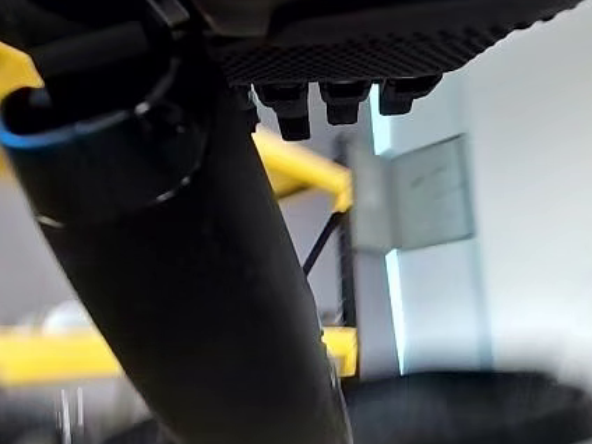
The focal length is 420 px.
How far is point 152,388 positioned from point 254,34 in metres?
0.057

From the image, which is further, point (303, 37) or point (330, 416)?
point (330, 416)

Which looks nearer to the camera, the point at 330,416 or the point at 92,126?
the point at 92,126

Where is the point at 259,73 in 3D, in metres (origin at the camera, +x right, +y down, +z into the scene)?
(-0.006, -0.025, 0.072)

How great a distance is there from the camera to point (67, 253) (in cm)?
5.7

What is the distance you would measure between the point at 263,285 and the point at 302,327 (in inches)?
0.49

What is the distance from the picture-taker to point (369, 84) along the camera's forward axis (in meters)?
0.096

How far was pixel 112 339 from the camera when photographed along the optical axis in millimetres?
65

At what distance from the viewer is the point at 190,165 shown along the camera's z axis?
0.054m

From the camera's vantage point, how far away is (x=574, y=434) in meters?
0.208

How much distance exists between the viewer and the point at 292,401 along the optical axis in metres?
0.077

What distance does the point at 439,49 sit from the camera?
65 mm

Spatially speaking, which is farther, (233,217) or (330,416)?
(330,416)

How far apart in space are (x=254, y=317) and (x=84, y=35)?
0.144 feet

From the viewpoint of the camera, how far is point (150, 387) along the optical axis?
7.0cm

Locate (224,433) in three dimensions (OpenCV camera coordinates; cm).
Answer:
(-1.3, 3.9, 7.7)

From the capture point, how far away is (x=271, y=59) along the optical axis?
0.218 feet

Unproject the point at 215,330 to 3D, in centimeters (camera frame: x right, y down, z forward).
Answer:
(-1.2, 1.7, 6.6)

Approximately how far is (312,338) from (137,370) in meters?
0.029

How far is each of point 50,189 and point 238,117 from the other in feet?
0.083
